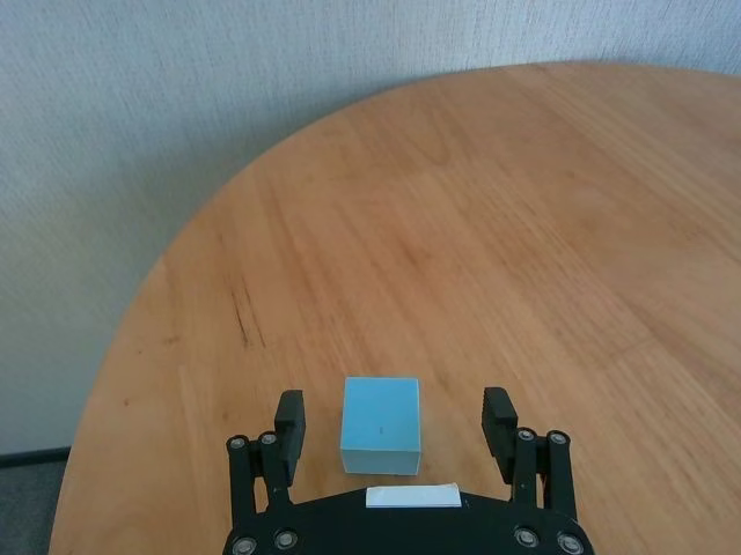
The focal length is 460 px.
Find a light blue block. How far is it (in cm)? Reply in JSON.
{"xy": [382, 426], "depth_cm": 17.2}
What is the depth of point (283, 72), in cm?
38.4
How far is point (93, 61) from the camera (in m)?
0.360
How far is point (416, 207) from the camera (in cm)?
29.2
